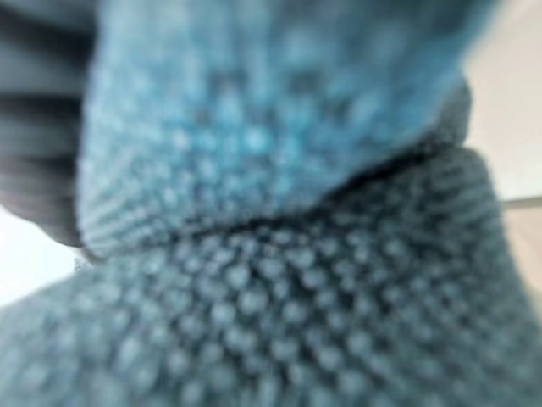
### Give me the range from the camera to the point at (47, 161).
About 4.7 centimeters

### Tell me the distance from the viewpoint to the point at (86, 114).
About 4.1 centimeters

### Say the depth of the point at (305, 125).
About 3.4 centimeters

### depth from camera for the point at (208, 86)
About 3.1 centimeters

### What's the depth of the point at (464, 354) in this frame?
About 3.0 centimeters

